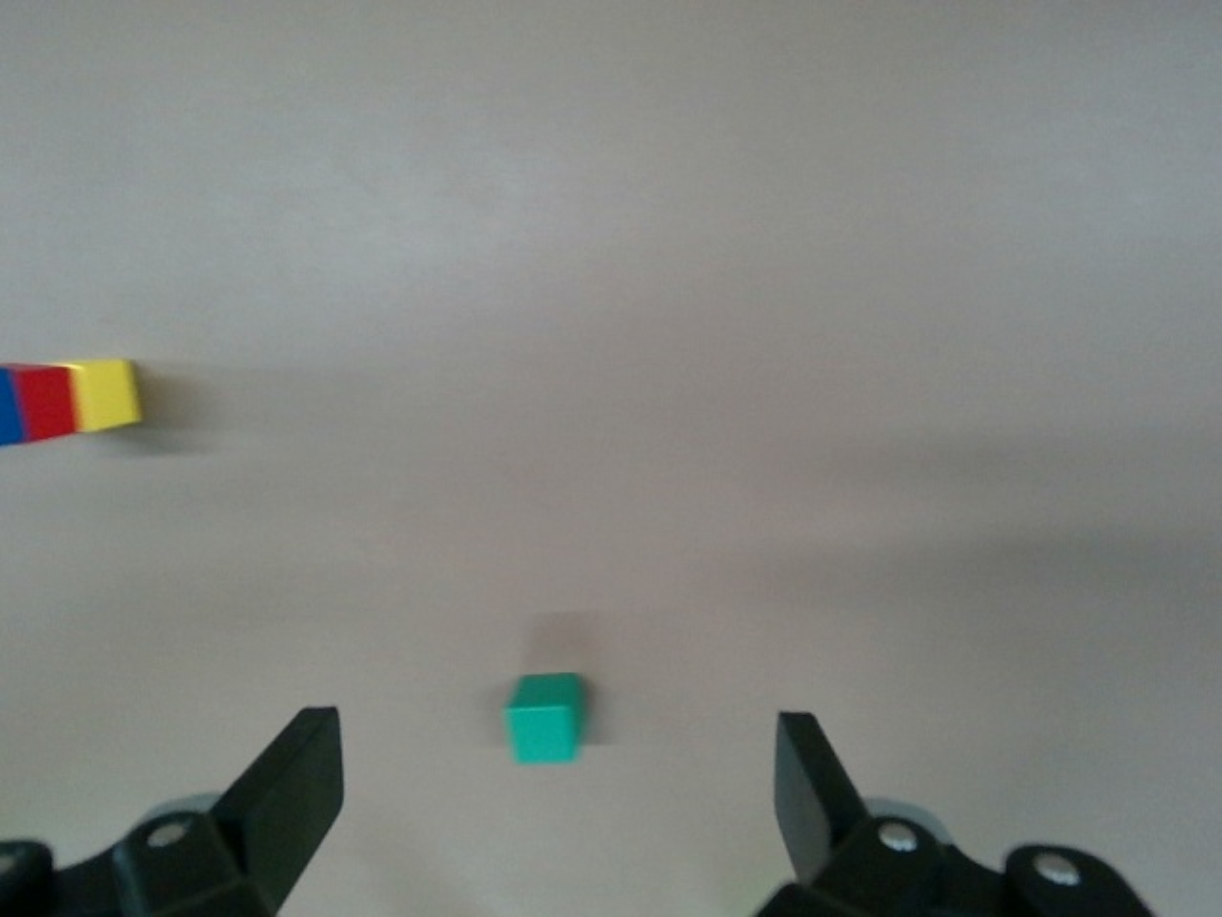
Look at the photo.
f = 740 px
How wide is the green cube seen at column 545, row 711, for grasping purposes? Give it in cm. Just the number. -> 6
How far does the red block seen at column 44, row 386 extend at its longest? Give it in cm. Just the number. -> 5
